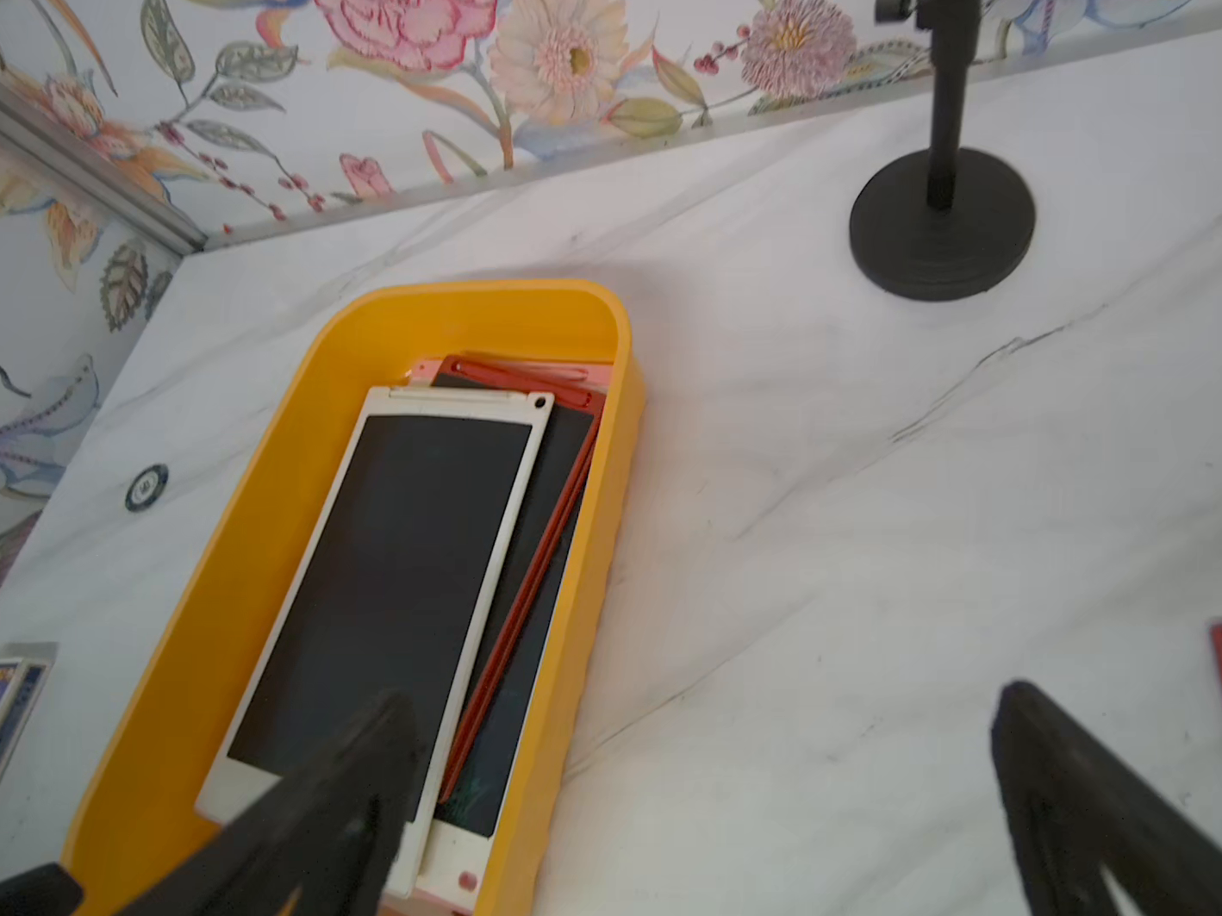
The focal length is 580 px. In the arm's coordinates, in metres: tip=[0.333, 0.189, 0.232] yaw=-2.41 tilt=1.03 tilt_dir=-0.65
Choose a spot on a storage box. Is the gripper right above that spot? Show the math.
Storage box: pixel (139, 830)
Going straight down, the gripper lands at: (835, 766)
Gap right in the image ~ -0.342 m
Gap up in the image ~ -0.031 m
Image right, in the arm's axes = (cos(yaw), sin(yaw)) = (cos(-2.41), sin(-2.41)) = (-0.744, -0.668)
Image up, in the arm's axes = (-sin(yaw), cos(yaw)) = (0.668, -0.744)
Move = gap right * image right + gap up * image up = -0.342 * (-0.744, -0.668) + (-0.031) * (0.668, -0.744) = (0.234, 0.252) m
New position = tip + move = (0.333, 0.189) + (0.234, 0.252) = (0.567, 0.441) m
Length of the move = sqrt(0.234**2 + 0.252**2) = 0.344 m
Lined up (within 0.02 m)? 0.344 >= 0.02, so no
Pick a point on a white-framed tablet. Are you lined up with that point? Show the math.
White-framed tablet: pixel (380, 622)
Going straight down, the gripper lands at: (835, 766)
Gap right in the image ~ -0.257 m
Gap up in the image ~ 0.067 m
Image right, in the arm's axes = (cos(yaw), sin(yaw)) = (cos(-2.41), sin(-2.41)) = (-0.744, -0.668)
Image up, in the arm's axes = (-sin(yaw), cos(yaw)) = (0.668, -0.744)
Move = gap right * image right + gap up * image up = -0.257 * (-0.744, -0.668) + 0.067 * (0.668, -0.744) = (0.236, 0.122) m
New position = tip + move = (0.333, 0.189) + (0.236, 0.122) = (0.569, 0.311) m
Length of the move = sqrt(0.236**2 + 0.122**2) = 0.266 m
Lined up (within 0.02 m)? 0.266 >= 0.02, so no
